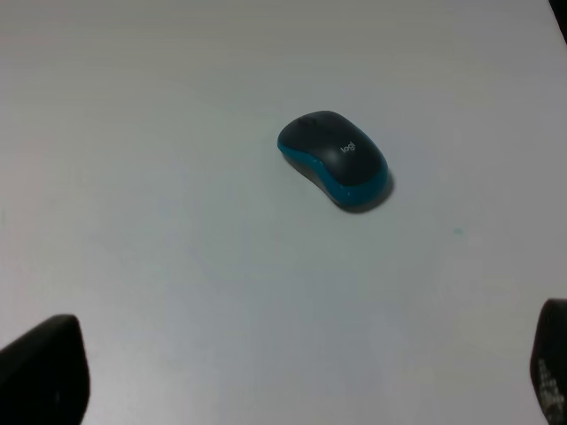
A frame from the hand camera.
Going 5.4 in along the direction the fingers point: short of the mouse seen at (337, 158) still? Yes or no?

yes

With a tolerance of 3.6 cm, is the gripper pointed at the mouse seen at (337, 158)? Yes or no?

no

